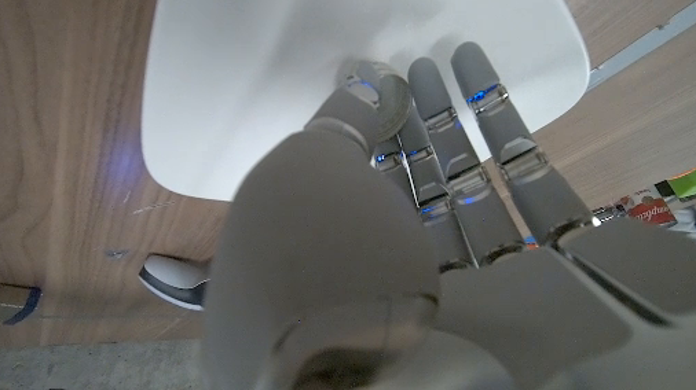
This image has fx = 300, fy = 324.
Can you tell how far point column 418, row 24 is from the camera?

About 13.7 cm.

Estimate the extra distance from the camera to point column 153, row 341 compared with point column 33, row 280.

It's 35.2 cm farther away.

Would you say point column 147, row 143 is behind point column 40, row 312, depth-wise, from the camera's view?

No.

From the camera, how far is point column 596, row 91?

Roughly 20.4 cm from the viewpoint.

Estimate depth: point column 524, row 109.

Roughly 18.1 cm from the viewpoint.

Find the distance between point column 147, row 143 and point column 40, row 312.

About 45.9 cm.

